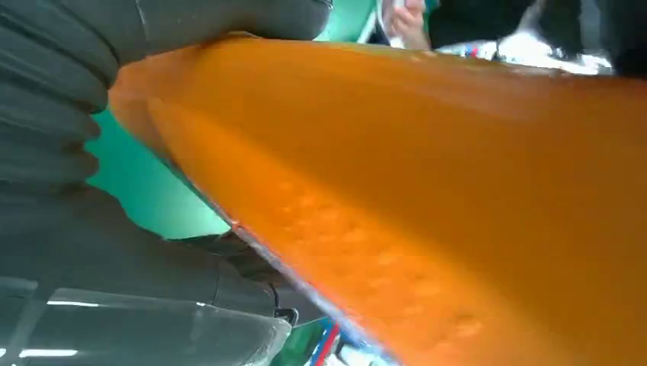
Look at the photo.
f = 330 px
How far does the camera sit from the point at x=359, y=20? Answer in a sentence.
In this image, the depth of the point at x=359, y=20 is roughly 0.528 m.
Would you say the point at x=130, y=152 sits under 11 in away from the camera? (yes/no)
no
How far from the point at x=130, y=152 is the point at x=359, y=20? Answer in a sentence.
Between the point at x=359, y=20 and the point at x=130, y=152, the distance is 0.395 m.
